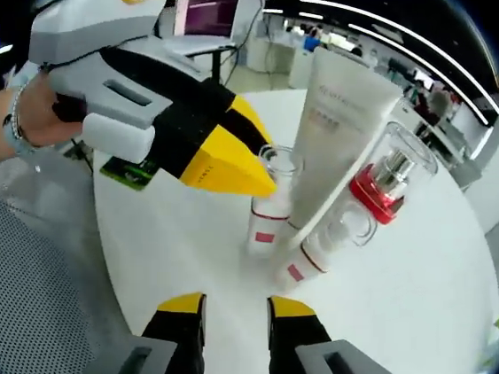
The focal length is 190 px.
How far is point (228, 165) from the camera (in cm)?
7.4
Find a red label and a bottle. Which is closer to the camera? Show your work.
Red label: at (261, 237), depth ~ 13.7 cm
Bottle: at (269, 212), depth ~ 11.6 cm
Comparison: 11.6 < 13.7
Closer to the camera: bottle
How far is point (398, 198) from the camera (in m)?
0.078
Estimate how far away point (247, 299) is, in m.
0.170
